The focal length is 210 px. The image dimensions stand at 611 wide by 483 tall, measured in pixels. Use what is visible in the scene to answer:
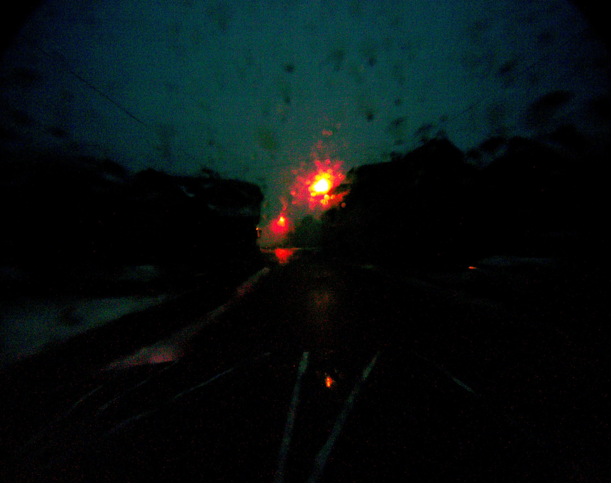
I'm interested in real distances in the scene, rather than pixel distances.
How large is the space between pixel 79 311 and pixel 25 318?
0.75 metres

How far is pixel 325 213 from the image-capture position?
105ft

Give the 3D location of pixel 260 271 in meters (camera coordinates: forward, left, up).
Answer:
(12.96, 2.78, -1.65)

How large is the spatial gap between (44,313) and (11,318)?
408 mm

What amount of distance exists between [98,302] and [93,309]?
476 mm

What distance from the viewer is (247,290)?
6810mm

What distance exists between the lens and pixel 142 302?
5.64m

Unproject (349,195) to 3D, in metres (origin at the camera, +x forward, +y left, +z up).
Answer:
(27.68, -5.51, 6.24)

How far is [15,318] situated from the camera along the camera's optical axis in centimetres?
435

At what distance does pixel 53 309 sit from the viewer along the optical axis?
4.92 m

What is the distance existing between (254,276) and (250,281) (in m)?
1.33

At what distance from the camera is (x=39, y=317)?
441cm

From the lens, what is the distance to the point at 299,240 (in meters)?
71.0

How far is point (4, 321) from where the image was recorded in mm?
4028

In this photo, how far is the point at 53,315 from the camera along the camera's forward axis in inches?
181

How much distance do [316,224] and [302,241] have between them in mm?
7802

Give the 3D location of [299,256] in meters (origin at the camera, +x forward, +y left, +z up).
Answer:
(26.89, 0.92, -1.54)
